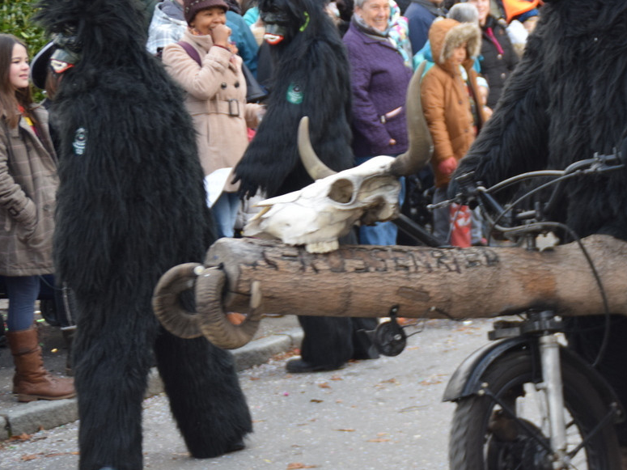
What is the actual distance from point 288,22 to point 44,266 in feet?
6.87

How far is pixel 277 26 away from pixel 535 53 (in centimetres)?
289

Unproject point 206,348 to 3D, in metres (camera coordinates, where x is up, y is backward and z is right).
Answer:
(-0.53, -5.17, -0.50)

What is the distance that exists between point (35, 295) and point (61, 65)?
5.93 ft

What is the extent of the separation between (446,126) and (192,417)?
3873 millimetres

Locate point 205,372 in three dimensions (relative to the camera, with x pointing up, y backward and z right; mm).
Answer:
(-647, -5167, -506)

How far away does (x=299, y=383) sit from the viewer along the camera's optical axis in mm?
6780

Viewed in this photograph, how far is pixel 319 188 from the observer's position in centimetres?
335

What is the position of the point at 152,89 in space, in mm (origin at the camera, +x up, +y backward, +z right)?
(673, -5071, -743)

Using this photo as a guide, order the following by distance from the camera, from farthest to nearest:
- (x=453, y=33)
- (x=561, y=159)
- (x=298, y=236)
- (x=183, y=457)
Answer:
1. (x=453, y=33)
2. (x=183, y=457)
3. (x=561, y=159)
4. (x=298, y=236)

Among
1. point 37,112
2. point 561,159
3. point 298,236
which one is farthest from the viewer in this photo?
point 37,112

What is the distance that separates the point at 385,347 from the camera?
3433 mm

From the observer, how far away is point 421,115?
317cm

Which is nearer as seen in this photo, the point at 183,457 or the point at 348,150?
the point at 183,457

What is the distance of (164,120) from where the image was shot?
5050 millimetres

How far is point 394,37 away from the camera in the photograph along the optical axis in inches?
369

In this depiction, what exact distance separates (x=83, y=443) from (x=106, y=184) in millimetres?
1158

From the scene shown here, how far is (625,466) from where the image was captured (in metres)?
4.18

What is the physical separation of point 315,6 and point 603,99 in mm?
3320

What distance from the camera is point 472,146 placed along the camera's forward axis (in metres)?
4.27

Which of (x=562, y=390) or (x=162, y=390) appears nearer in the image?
(x=562, y=390)

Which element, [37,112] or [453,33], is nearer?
[37,112]

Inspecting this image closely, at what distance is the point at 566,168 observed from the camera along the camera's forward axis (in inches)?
143
